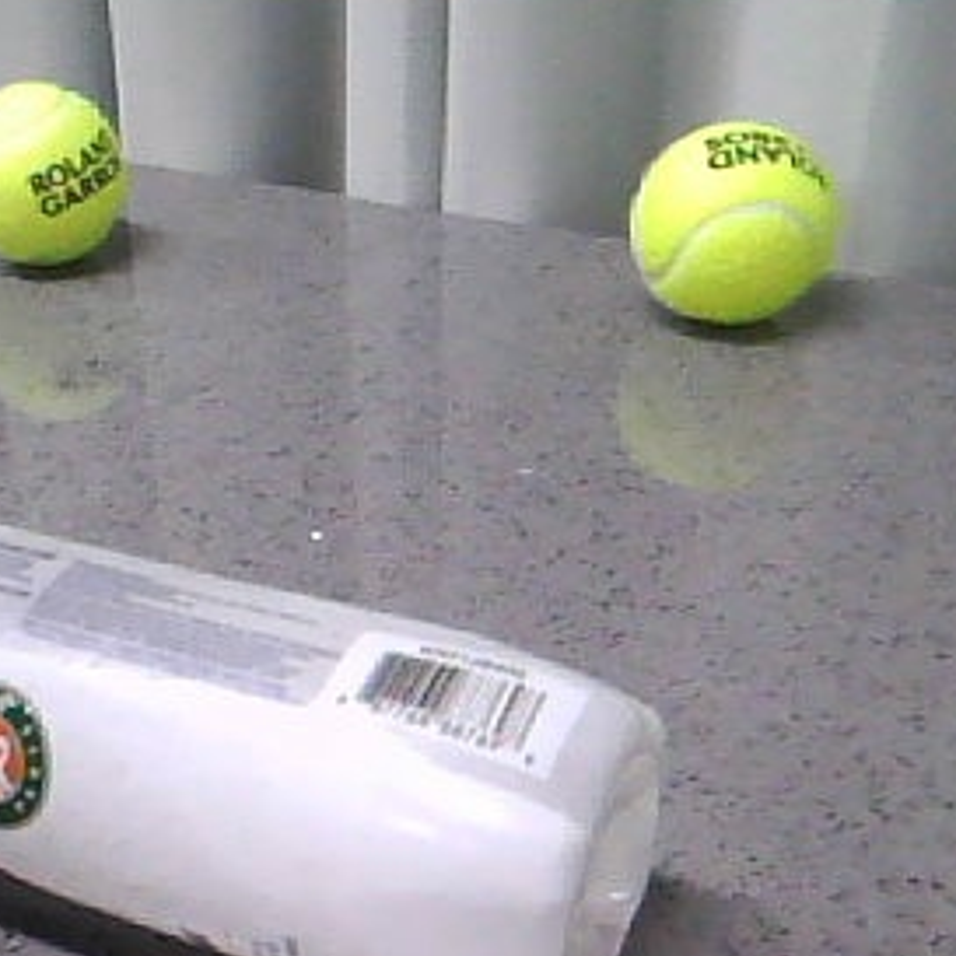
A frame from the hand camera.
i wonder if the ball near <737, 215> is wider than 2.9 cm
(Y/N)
Y
